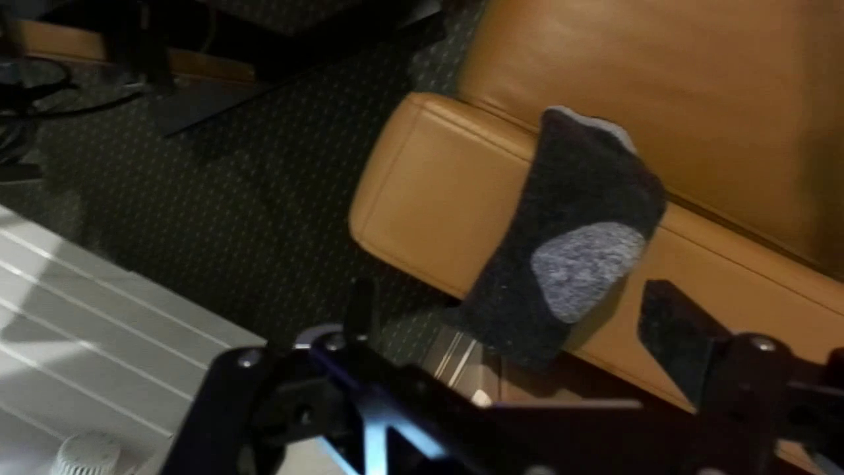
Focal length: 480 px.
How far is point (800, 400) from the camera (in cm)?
11.2
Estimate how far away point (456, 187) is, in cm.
28.7
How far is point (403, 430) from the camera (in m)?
0.088
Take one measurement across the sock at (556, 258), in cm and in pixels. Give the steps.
Physical size ≈ 17.3 cm
Edges: (508, 358), (621, 127)
Size in the image = √((621 − 508)² + (358 − 127)²) = 257 px
